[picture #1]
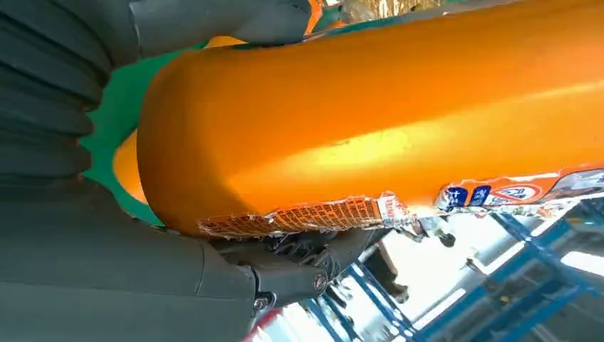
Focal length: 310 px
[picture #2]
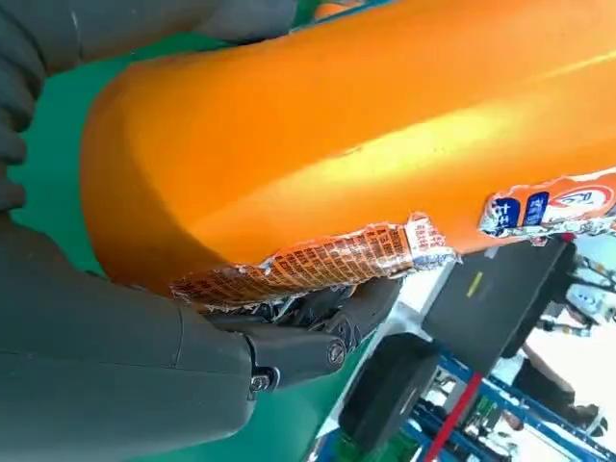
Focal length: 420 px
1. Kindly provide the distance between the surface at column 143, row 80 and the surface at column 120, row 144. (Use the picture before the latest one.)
3.2 inches
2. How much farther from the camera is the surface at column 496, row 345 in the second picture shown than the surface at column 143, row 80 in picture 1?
25.6 inches
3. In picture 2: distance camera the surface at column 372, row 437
36.2 inches
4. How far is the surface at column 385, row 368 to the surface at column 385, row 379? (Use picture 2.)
0.9 inches
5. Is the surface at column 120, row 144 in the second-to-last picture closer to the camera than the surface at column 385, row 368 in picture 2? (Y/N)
Y
